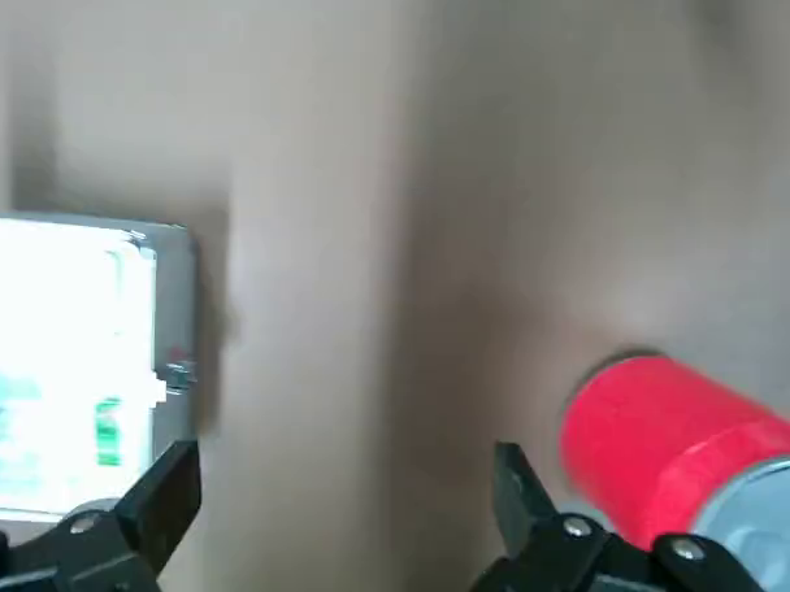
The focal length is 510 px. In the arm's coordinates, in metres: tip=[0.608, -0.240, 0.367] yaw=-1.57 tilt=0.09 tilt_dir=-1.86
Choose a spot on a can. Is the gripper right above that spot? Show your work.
Can: pixel (667, 449)
Spot straight below the gripper: (344, 283)
Offset right in the picture ≈ 0.260 m
Offset up in the picture ≈ -0.119 m
Picture right, in the arm's axes = (cos(yaw), sin(yaw)) = (cos(-1.57), sin(-1.57)) = (0.001, -1.000)
Picture up, in the arm's axes = (-sin(yaw), cos(yaw)) = (1.000, 0.001)
Move = offset right * picture right + offset up * picture up = 0.260 * (0.001, -1.000) + (-0.119) * (1.000, 0.001) = (-0.119, -0.260) m
Goal = tip + move = (0.608, -0.240) + (-0.119, -0.260) = (0.489, -0.500) m
Length of the move = sqrt((-0.119)^2 + (-0.260)^2) = 0.286 m
Lined up (within 0.02 m)? 0.286 >= 0.02, so no
